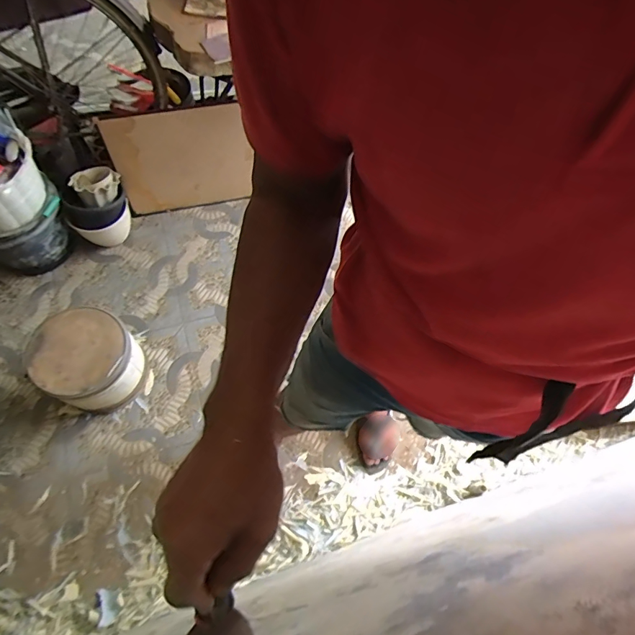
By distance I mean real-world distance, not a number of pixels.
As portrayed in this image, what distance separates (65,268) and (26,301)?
163 mm

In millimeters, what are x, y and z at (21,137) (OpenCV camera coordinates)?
(-851, -516, 1205)

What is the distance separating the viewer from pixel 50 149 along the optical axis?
1369mm

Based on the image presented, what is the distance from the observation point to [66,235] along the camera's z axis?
142.6cm

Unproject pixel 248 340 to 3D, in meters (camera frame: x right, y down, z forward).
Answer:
(-0.058, 0.019, 0.353)

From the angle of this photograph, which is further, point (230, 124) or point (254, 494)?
point (230, 124)

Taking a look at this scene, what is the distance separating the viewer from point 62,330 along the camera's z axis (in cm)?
110.5

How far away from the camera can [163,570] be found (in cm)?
111.7

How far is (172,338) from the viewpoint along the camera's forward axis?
4.531ft

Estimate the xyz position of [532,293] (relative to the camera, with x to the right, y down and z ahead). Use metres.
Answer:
(0.131, -0.015, 0.256)

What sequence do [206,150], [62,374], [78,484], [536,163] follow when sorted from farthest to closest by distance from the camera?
[206,150]
[78,484]
[62,374]
[536,163]

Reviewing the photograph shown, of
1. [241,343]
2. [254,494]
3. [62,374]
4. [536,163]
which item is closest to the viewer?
[536,163]

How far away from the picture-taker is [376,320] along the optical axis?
1.414ft

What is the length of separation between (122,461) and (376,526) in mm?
755

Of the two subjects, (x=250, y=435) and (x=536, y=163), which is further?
(x=250, y=435)

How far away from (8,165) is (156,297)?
0.545 m

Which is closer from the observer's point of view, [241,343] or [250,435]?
[250,435]

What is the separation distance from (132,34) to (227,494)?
135.1 centimetres

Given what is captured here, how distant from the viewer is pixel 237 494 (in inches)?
10.94

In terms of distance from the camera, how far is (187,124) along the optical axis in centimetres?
139.1

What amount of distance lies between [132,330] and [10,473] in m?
0.514

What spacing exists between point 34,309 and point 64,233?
269 millimetres

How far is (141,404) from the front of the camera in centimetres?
129.0
